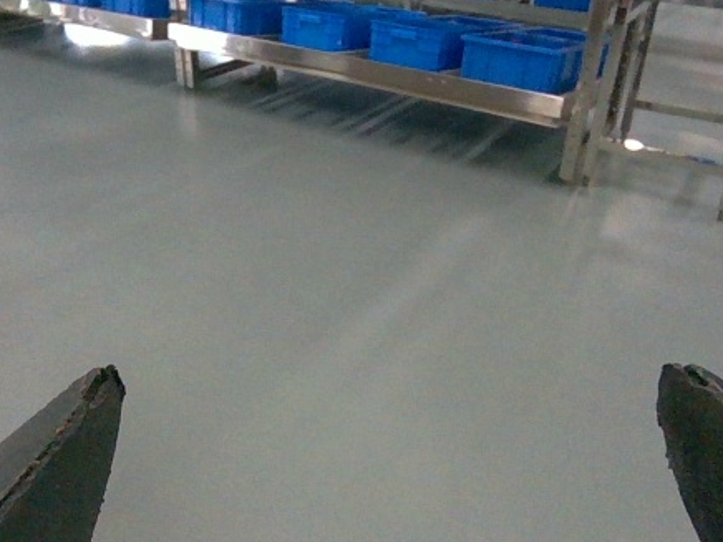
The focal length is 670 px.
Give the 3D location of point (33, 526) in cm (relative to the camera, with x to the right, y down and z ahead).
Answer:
(-3.7, 2.9, 7.5)

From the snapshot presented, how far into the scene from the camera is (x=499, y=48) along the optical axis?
2.21 meters

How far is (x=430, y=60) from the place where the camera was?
2399 mm

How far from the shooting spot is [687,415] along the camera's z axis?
0.316ft

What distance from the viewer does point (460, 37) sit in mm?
2280

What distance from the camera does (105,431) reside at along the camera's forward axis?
92 mm

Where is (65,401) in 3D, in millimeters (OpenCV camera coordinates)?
(-39, 17, 87)

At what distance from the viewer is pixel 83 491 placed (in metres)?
0.09

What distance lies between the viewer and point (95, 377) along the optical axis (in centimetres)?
9.3

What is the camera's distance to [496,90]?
2266 millimetres

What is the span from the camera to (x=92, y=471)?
8.8 cm
